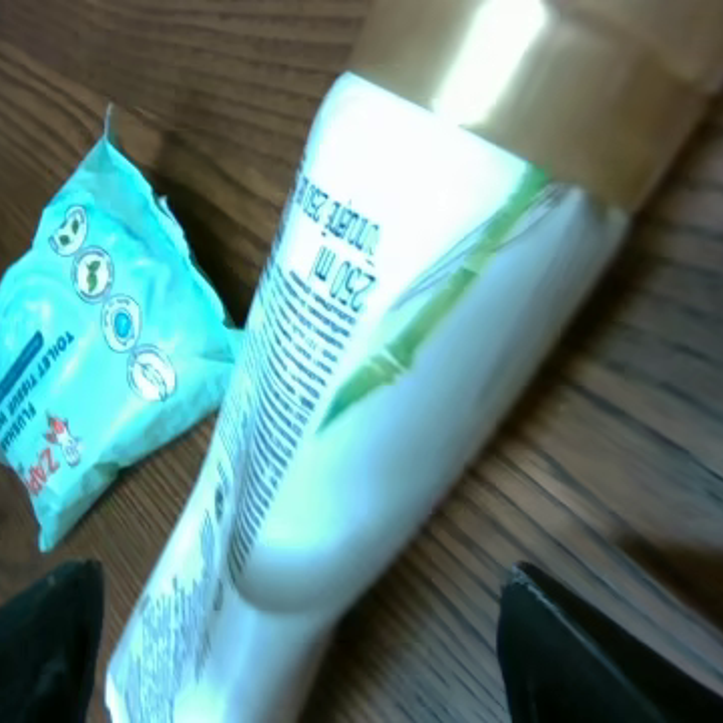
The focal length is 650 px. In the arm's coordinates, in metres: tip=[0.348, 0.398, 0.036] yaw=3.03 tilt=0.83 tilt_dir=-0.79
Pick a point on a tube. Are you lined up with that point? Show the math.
Tube: at (404, 344)
Spot straight below the gripper: (354, 576)
Error right in the picture ≈ 0.015 m
Error up in the picture ≈ 0.037 m
Picture right, in the arm's axes = (cos(yaw), sin(yaw)) = (cos(3.03), sin(3.03)) = (-0.994, 0.111)
Picture up, in the arm's axes = (-sin(yaw), cos(yaw)) = (-0.111, -0.994)
Move = error right × picture right + error up × picture up = 0.015 × (-0.994, 0.111) + 0.037 × (-0.111, -0.994) = (-0.019, -0.035) m
Goal = tip + move = (0.348, 0.398) + (-0.019, -0.035) = (0.329, 0.363) m
Distance to move = √((-0.019)² + (-0.035)²) = 0.040 m
Lined up (within 0.02 m)? 0.040 ≥ 0.02, so no
